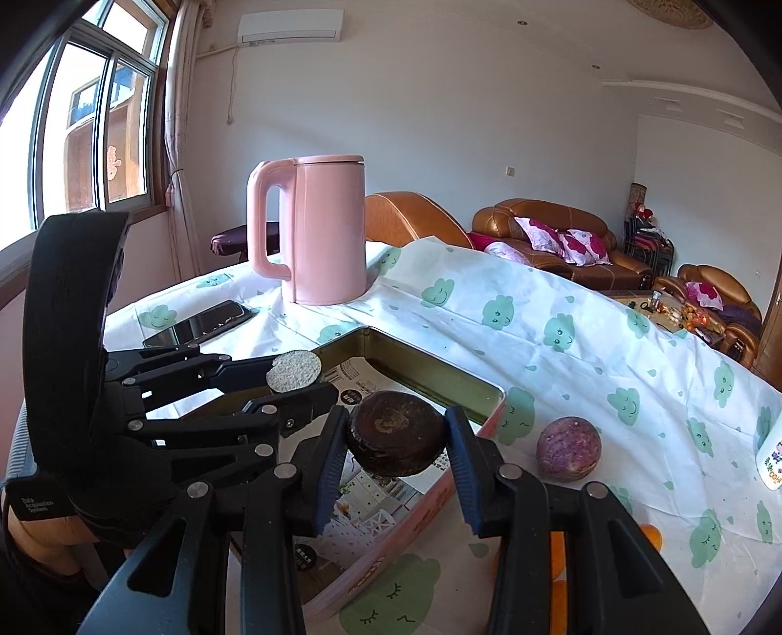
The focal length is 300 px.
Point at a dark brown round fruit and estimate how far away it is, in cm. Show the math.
Position in the image: (395, 433)
Edge pixels: (349, 426), (444, 443)
Span in the image = √((444 - 349)² + (443 - 426)²) = 97 px
Real span ≈ 3.5 cm
Distance from the camera = focal length × real span / span in the image = 300 × 3.5 / 97 = 10.8 cm
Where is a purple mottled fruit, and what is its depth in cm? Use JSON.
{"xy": [568, 444], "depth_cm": 17.0}
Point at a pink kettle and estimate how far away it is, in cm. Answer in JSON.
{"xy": [321, 190], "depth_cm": 35.5}
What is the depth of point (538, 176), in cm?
256.5
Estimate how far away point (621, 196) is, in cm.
297.5
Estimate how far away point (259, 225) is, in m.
0.338
